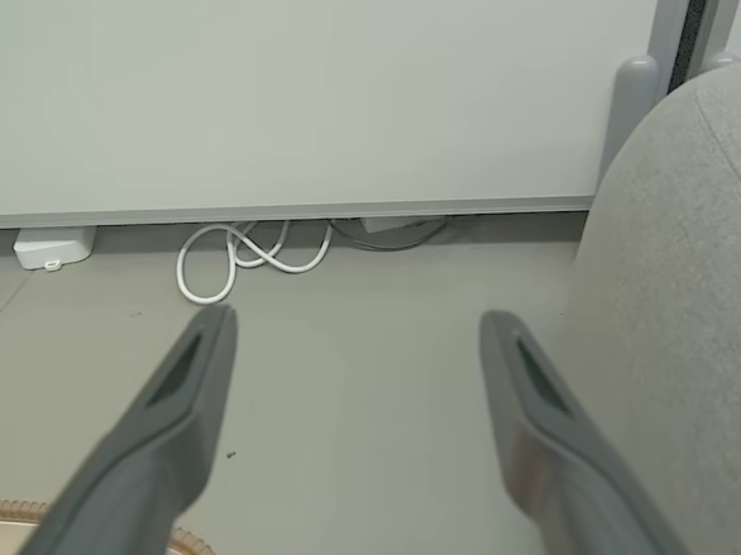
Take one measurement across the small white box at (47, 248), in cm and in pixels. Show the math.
Physical size ≈ 9.7 cm
Endpoints: (14, 250), (91, 247)
Size in pixels = √((91 - 14)² + (250 - 247)²) = 77 px
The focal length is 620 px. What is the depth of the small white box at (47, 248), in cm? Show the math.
Distance = focal length · physical size / size in pixels = 620 · 9.7 / 77 = 78.1 cm
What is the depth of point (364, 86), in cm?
63.2
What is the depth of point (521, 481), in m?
0.083
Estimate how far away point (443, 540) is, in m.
0.498
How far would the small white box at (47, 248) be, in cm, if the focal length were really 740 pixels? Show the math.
Distance = focal length · physical size / size in pixels = 740 · 9.7 / 77 = 93.2 cm
